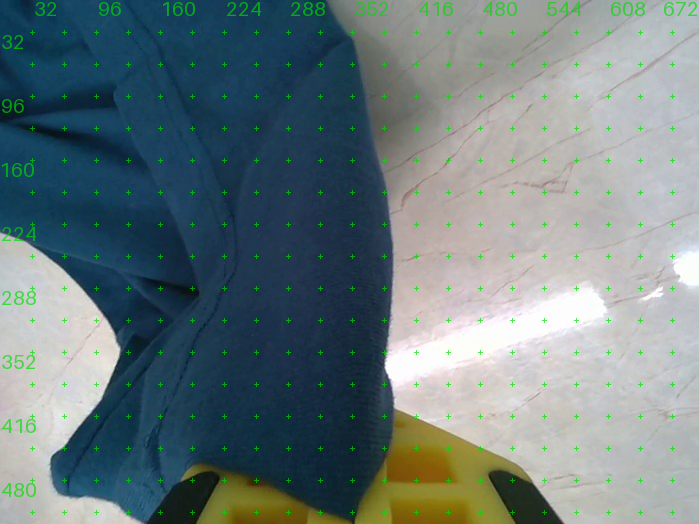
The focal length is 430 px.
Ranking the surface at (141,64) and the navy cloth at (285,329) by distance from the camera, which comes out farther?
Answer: surface at (141,64)
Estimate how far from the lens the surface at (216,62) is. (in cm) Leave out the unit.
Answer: 16.9
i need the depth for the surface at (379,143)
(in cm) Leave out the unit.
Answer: 16.4
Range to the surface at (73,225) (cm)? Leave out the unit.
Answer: 21.6
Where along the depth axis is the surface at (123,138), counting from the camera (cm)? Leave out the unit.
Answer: 19.5
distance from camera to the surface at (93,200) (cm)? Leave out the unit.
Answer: 21.1
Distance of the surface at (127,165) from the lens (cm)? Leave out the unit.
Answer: 20.2
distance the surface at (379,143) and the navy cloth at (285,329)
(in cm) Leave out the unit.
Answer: 9.5
